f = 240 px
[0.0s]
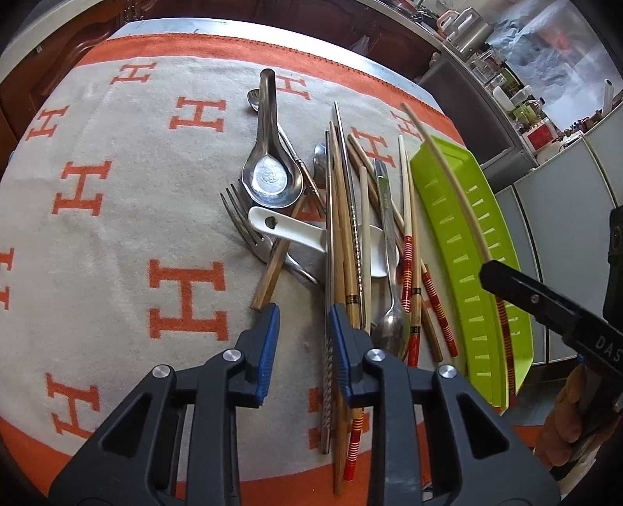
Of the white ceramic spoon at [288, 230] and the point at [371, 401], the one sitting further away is the white ceramic spoon at [288, 230].
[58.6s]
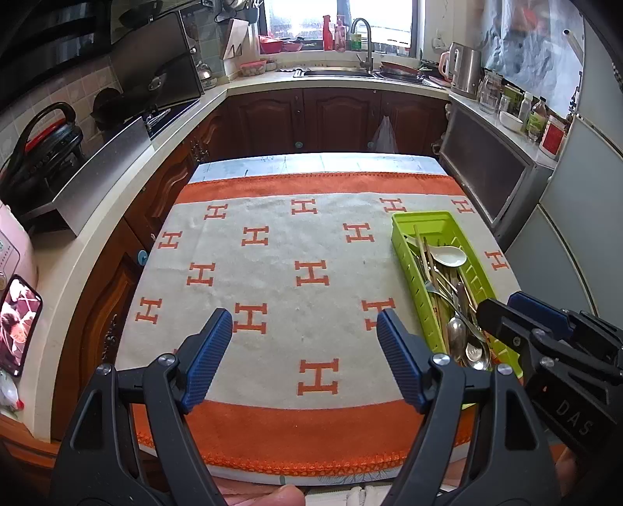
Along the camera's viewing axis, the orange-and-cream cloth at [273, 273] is 34.9 cm out.
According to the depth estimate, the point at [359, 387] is 23.6 cm from the camera.
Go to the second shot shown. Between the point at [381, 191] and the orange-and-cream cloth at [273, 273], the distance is 28.0 cm.
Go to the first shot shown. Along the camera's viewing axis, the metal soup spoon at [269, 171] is 16.7 cm out.
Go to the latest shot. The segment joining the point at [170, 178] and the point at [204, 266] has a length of 37.6 cm.
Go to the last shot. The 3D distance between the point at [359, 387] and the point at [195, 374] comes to 22.9 cm.
